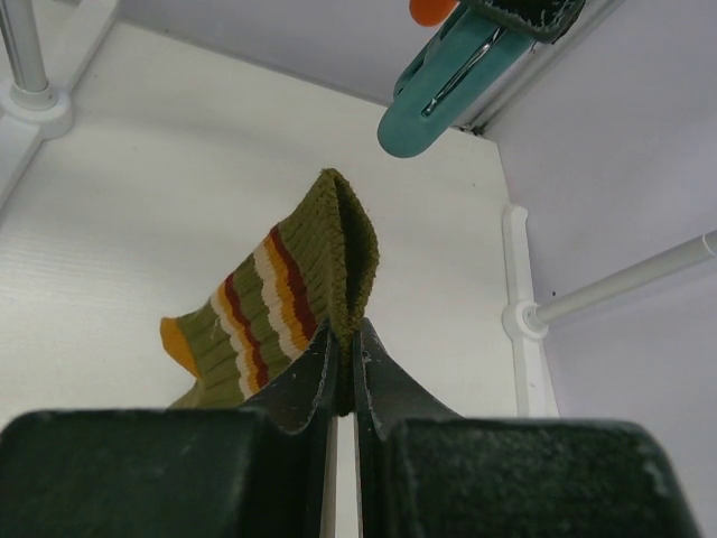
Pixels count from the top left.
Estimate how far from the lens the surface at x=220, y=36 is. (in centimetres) 60.3 cm
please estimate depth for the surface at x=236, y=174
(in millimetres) 500 mm
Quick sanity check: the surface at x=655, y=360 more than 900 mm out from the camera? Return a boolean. False
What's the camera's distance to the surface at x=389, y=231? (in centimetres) 56.8 cm
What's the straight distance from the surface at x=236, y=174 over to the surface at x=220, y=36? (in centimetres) 24.4 cm
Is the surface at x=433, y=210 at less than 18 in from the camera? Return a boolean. False
